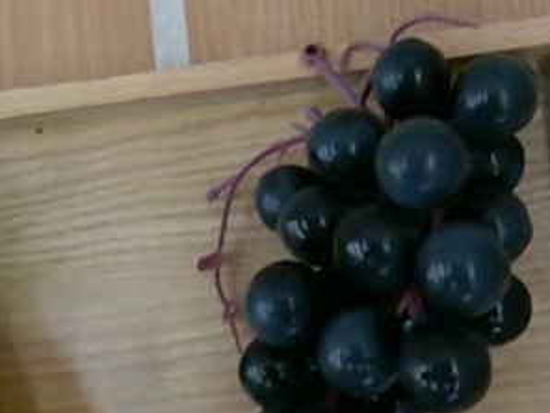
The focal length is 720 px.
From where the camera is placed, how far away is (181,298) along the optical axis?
230mm

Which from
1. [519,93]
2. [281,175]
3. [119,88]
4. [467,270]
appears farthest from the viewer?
[119,88]

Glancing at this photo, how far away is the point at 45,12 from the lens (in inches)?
10.31

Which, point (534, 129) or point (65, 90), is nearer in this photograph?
point (534, 129)

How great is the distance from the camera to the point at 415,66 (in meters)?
0.180

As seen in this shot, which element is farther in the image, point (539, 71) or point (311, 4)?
point (311, 4)

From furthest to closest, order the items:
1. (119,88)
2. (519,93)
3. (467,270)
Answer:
(119,88)
(519,93)
(467,270)

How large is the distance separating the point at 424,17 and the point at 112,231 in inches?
4.70

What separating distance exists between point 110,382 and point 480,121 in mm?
141

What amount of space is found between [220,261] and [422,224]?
8.2 centimetres

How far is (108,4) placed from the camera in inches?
10.08

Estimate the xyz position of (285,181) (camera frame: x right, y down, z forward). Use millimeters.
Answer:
(3, -7, 200)

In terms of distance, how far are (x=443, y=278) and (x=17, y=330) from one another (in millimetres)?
152

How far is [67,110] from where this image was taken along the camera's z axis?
0.760ft

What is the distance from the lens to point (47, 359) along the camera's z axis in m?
0.241

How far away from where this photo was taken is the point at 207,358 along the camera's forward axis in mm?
227

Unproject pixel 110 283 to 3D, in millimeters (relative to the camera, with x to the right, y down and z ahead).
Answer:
(-51, 25, 237)

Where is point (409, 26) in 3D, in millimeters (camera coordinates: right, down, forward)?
(43, -56, 227)

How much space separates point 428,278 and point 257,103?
0.097 meters

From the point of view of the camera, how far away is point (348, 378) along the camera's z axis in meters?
0.161

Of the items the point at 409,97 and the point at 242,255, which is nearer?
the point at 409,97

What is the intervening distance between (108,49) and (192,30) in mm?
29

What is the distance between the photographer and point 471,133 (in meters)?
0.177
